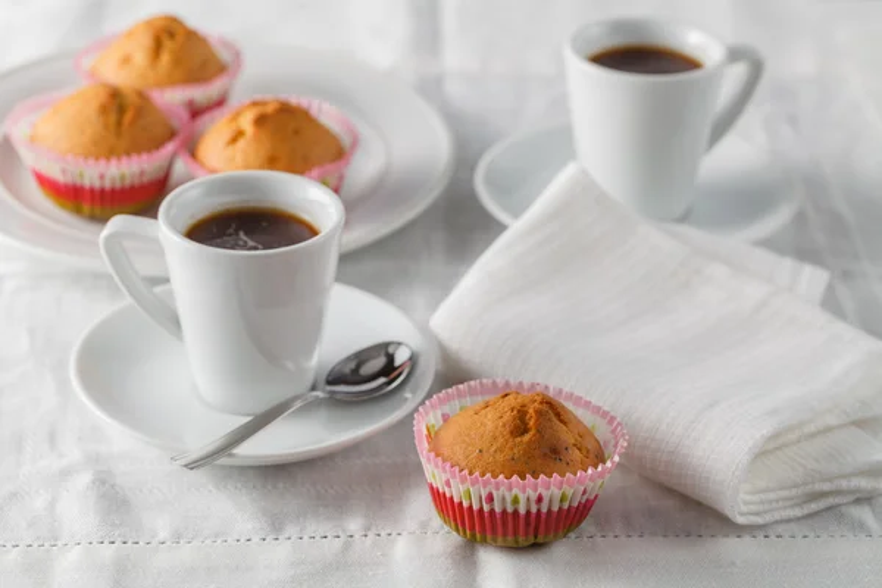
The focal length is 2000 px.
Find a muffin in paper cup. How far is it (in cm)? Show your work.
Pixel: (513, 494)
Opposite edges: (422, 465), (604, 482)
Apparent size = √((604 − 422)² + (482 − 465)²) = 183 px
True size ≈ 5.7 cm
Depth = focal length × true size / apparent size = 2000 × 5.7 / 183 = 62.3 cm
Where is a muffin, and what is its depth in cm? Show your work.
Pixel: (515, 459)
Opposite edges: (419, 454), (616, 463)
Apparent size = √((616 − 419)² + (463 − 454)²) = 197 px
True size ≈ 6.2 cm
Depth = focal length × true size / apparent size = 2000 × 6.2 / 197 = 62.9 cm
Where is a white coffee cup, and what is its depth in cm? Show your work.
Pixel: (238, 288)
Opposite edges: (206, 177), (274, 400)
Apparent size = √((274 − 206)² + (400 − 177)²) = 233 px
True size ≈ 7.9 cm
Depth = focal length × true size / apparent size = 2000 × 7.9 / 233 = 67.8 cm
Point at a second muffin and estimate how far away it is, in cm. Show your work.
Pixel: (274, 138)
Opposite edges: (193, 138), (357, 138)
Apparent size = 357 − 193 = 164 px
True size ≈ 6.7 cm
Depth = focal length × true size / apparent size = 2000 × 6.7 / 164 = 81.7 cm
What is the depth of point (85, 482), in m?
0.665
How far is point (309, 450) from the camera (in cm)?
65.5
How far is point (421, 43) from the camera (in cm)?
100.2
